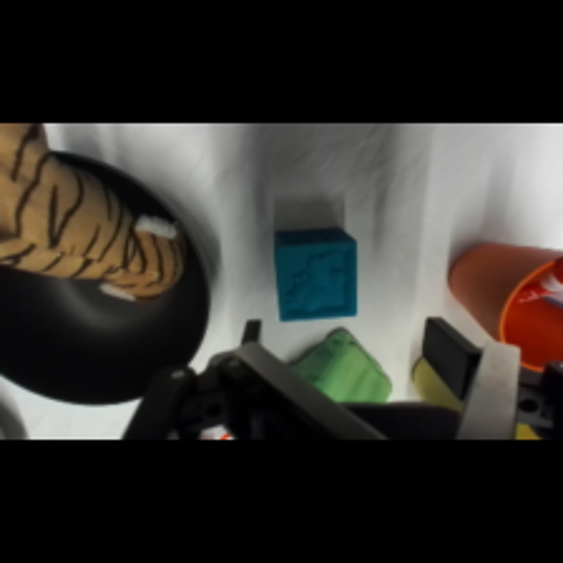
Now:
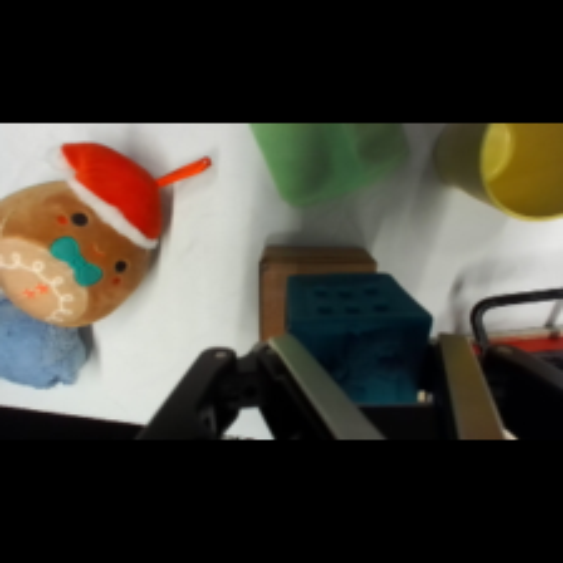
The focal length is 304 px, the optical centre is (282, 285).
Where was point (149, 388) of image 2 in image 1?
out of view
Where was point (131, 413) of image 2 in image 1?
out of view
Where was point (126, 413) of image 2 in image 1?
out of view
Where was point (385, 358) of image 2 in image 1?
moved
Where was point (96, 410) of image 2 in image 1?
out of view
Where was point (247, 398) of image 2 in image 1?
on the gripper
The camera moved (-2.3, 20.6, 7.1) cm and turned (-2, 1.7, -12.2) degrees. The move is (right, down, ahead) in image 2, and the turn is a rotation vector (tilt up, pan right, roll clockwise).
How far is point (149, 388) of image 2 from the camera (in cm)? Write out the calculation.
In image 1: out of view, so can't triangulate
Depth ~ 31.9 cm
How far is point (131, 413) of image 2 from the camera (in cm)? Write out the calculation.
In image 1: out of view, so can't triangulate
Depth ~ 33.1 cm
